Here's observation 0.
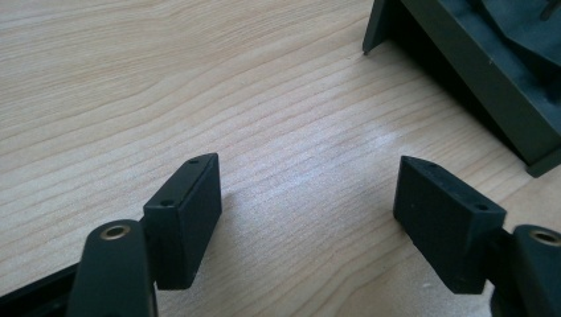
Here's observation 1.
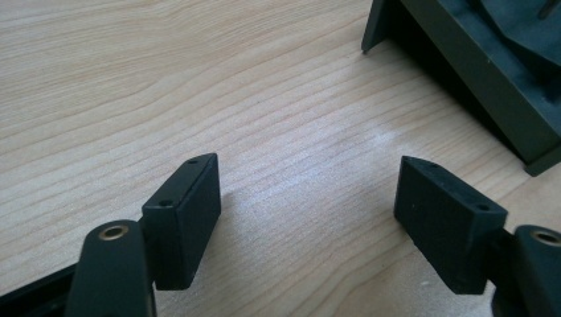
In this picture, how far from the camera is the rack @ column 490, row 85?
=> 10.8 centimeters
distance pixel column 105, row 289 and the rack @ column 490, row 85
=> 13.5 centimeters
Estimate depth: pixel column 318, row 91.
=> 13.5 centimeters
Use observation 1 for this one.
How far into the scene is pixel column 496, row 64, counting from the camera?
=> 10.3 centimeters
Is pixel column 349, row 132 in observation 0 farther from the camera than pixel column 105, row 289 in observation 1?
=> yes
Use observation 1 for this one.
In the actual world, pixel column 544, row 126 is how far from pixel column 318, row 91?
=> 8.6 centimeters
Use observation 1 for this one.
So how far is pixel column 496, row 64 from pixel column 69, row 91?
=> 18.0 centimeters
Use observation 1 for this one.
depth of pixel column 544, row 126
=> 10.3 centimeters
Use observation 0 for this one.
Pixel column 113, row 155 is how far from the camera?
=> 11.7 centimeters
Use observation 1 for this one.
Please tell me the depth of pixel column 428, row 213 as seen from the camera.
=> 7.4 centimeters
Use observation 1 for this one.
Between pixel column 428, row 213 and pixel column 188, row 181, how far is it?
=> 6.3 centimeters
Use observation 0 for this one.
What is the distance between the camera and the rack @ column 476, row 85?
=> 11.2 centimeters
